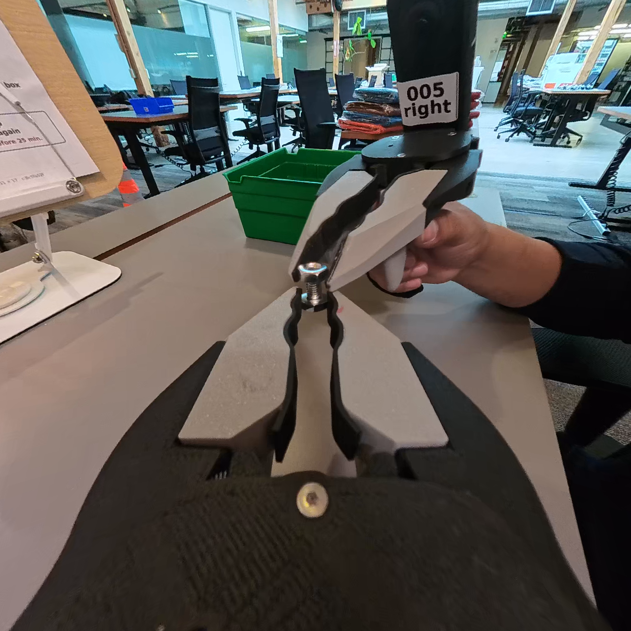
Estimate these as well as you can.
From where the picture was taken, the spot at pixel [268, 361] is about 8.7 centimetres away.
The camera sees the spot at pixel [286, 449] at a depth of 18.8 centimetres.
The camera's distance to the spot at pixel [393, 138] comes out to 20.2 centimetres.
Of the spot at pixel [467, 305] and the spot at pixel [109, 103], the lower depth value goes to the spot at pixel [467, 305].
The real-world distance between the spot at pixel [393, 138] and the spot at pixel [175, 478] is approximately 24.1 centimetres.
